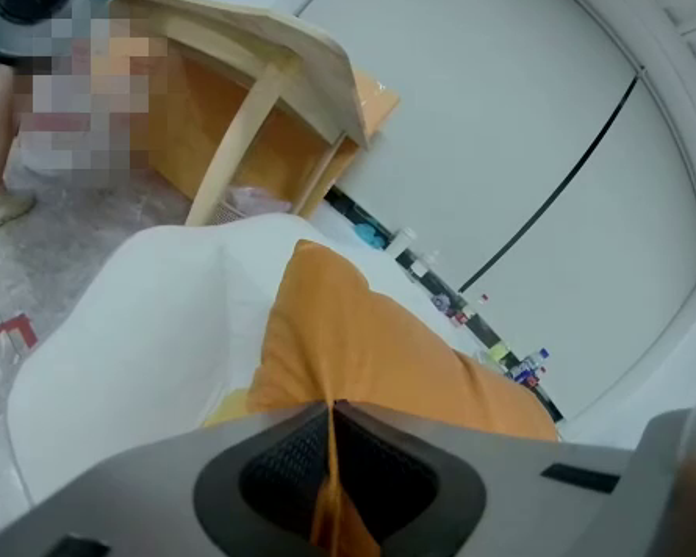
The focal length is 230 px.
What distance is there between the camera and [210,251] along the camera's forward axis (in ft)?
1.096

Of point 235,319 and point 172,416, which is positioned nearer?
point 172,416

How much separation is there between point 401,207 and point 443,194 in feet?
0.751

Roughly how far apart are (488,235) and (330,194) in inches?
35.42

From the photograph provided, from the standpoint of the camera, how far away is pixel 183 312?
0.277 meters

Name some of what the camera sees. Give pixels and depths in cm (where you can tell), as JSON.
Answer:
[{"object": "white seat", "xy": [125, 335], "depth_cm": 20.7}, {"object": "pillow", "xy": [371, 354]}]

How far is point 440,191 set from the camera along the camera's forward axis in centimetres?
116.0

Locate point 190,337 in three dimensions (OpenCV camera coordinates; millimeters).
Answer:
(-218, 81, 281)

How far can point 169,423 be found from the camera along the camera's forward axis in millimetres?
232

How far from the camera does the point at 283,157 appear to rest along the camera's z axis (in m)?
0.998

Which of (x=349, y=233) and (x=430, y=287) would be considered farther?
(x=430, y=287)

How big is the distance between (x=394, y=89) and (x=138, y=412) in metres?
1.478

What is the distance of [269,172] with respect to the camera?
1028mm

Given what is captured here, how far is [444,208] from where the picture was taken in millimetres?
1184

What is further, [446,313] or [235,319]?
[446,313]

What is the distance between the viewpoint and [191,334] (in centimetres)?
28.4

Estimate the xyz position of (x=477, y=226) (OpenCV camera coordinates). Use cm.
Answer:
(69.4, -28.2, 118.5)

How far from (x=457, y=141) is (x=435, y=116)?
0.166m
